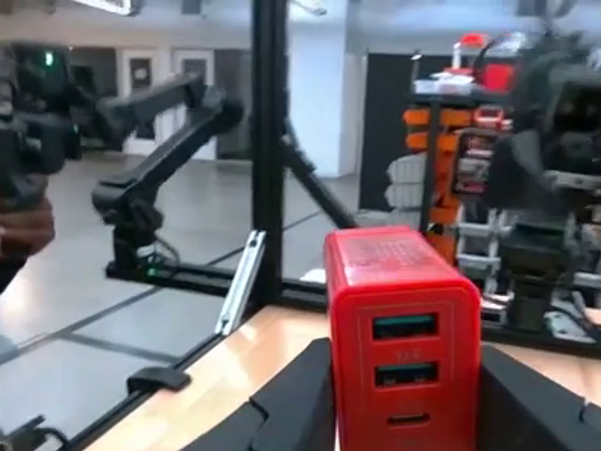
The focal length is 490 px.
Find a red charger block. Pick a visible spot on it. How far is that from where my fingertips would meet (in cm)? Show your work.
Where the fingertips would meet: pixel (398, 360), depth ≈ 10.9 cm
Red charger block: pixel (401, 359), depth ≈ 8.8 cm
Forward = object depth − fingertip depth = 8.8 − 10.9 = -2.1 cm
Right of the fingertips ≈ -0.2 cm
Down from the fingertips ≈ -0.4 cm
Straight-line distance = √(forward² + right² + down²) = √((-2.1)² + (-0.2)² + (-0.4)²) = 2.1 cm
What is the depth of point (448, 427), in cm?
9.1
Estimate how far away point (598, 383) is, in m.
0.54
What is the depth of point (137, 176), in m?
0.73
